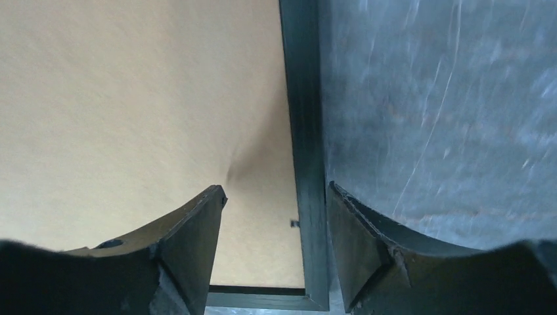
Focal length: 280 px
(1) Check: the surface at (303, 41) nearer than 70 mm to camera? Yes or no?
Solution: no
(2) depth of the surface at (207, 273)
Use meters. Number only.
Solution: 0.118
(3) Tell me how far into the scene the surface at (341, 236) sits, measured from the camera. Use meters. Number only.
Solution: 0.119
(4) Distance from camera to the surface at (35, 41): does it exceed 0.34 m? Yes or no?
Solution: no
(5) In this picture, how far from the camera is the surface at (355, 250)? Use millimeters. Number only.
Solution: 97
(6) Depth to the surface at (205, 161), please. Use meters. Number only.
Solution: 0.160
